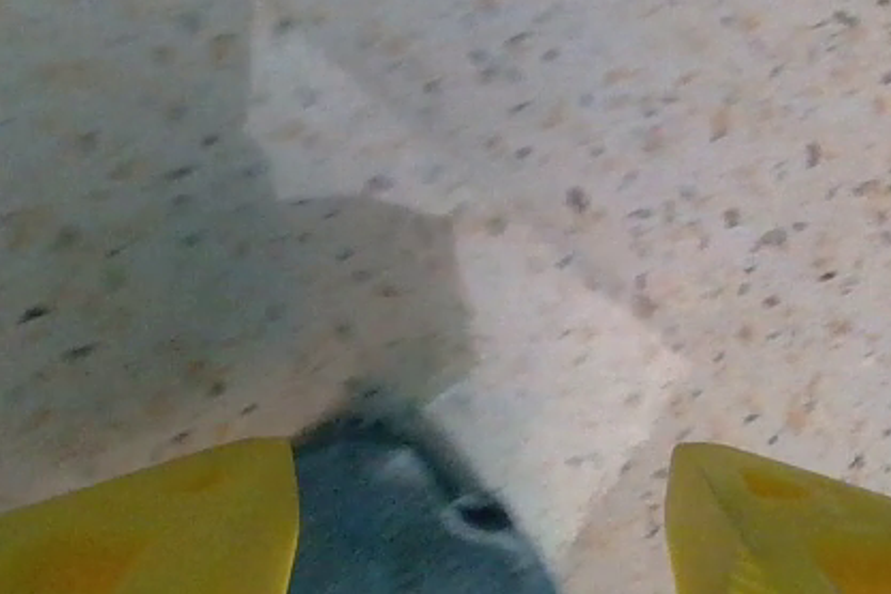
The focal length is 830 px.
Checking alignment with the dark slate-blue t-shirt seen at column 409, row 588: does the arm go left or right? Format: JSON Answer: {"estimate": "left"}
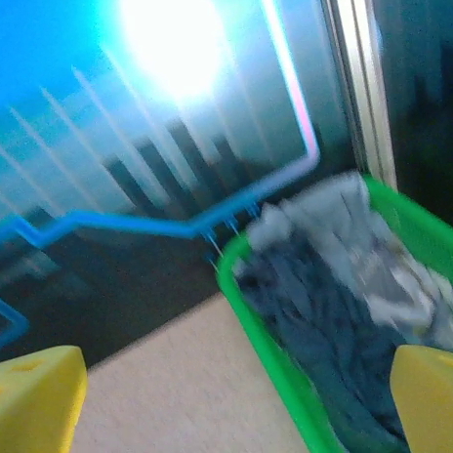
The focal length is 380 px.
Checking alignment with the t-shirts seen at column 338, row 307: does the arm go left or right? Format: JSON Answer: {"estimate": "right"}
